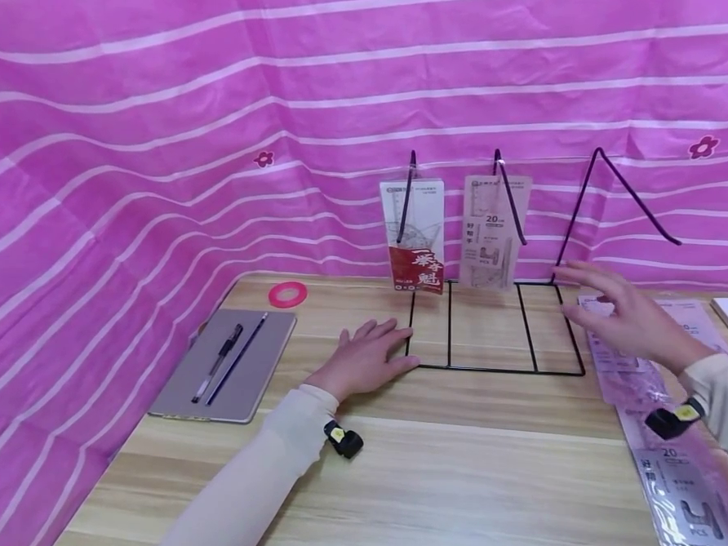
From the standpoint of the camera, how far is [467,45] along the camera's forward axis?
424 mm

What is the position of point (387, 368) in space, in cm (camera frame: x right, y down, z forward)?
(3.1, 14.2, 50.7)

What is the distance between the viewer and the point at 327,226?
2.163ft

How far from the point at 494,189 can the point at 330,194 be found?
9.84 inches

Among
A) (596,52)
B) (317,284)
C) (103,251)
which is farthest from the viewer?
(317,284)

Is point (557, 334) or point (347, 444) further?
point (557, 334)

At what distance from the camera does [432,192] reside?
48.3cm

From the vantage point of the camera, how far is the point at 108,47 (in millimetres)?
376

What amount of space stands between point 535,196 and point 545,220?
6.1cm

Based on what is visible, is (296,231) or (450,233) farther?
(296,231)

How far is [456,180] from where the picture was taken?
530mm

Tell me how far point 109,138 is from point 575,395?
0.653m

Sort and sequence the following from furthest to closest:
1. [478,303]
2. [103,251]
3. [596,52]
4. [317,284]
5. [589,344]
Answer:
[317,284], [478,303], [589,344], [103,251], [596,52]

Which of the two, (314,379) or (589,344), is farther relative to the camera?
(589,344)

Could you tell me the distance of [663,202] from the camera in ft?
1.709

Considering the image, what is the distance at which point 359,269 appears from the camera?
0.715 meters

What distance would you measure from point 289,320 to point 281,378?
113 mm

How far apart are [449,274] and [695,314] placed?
0.394m

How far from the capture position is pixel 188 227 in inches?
24.29

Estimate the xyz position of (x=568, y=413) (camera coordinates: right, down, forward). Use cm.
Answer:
(26.3, 20.1, 46.8)

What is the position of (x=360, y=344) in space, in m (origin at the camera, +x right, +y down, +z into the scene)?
(-0.005, 0.112, 0.540)

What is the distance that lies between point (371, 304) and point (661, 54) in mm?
529

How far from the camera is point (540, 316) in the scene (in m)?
0.602
